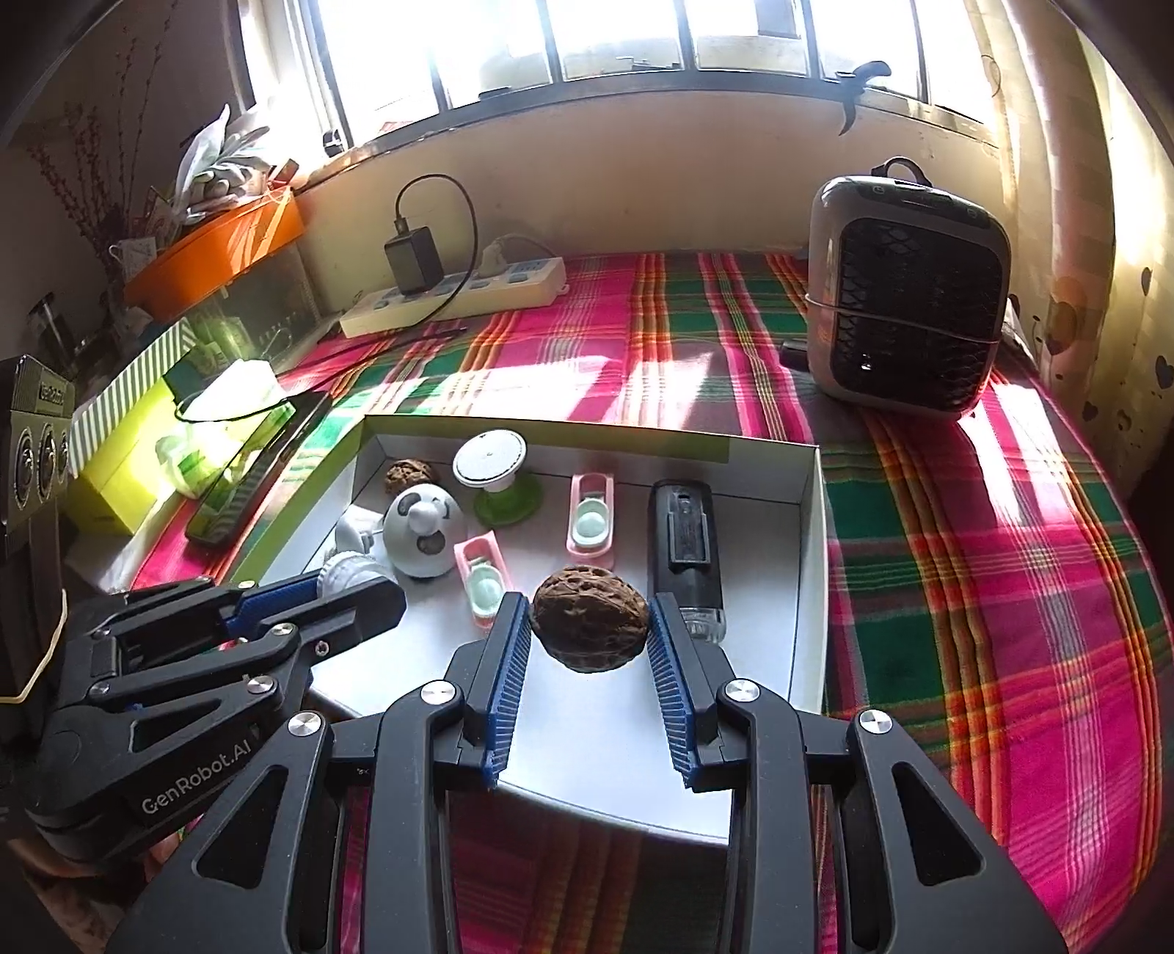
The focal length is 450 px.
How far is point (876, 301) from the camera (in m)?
0.177
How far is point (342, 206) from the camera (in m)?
0.441
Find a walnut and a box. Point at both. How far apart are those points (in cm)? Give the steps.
Walnut: pixel (588, 617), depth ≈ 10.4 cm
Box: pixel (588, 750), depth ≈ 13.4 cm
Offset across the image ≈ 5.7 cm
Depth offset = 13.4 - 10.4 = 3.0 cm
Total distance = sqrt(offset across the image^2 + depth offset^2) = sqrt(5.7^2 + 3.0^2) = 6.4 cm
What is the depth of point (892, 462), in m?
0.197
